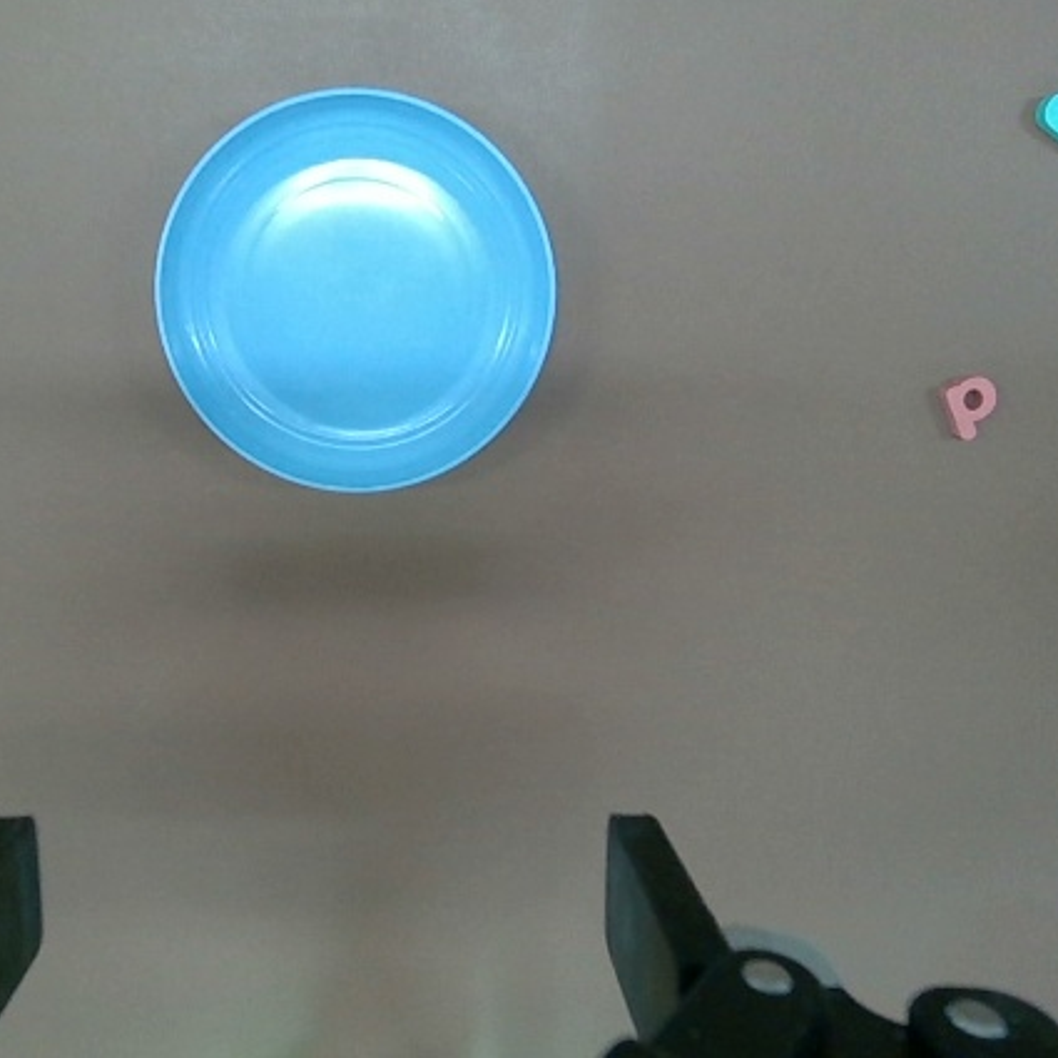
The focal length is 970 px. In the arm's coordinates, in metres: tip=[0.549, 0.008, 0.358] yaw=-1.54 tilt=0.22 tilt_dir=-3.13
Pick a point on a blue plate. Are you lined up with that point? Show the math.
Blue plate: pixel (357, 287)
Where the gripper would land: (368, 385)
Error right in the image: about -0.004 m
Error up in the image: about 0.050 m
Image right, in the arm's axes = (cos(yaw), sin(yaw)) = (cos(-1.54), sin(-1.54)) = (0.031, -1.000)
Image up, in the arm's axes = (-sin(yaw), cos(yaw)) = (1.000, 0.031)
Move = error right * image right + error up * image up = -0.004 * (0.031, -1.000) + 0.050 * (1.000, 0.031) = (0.050, 0.006) m
Goal = tip + move = (0.549, 0.008) + (0.050, 0.006) = (0.599, 0.014) m
Length of the move = sqrt(0.050^2 + 0.006^2) = 0.050 m
Lined up (within 0.02 m)? 0.050 >= 0.02, so no
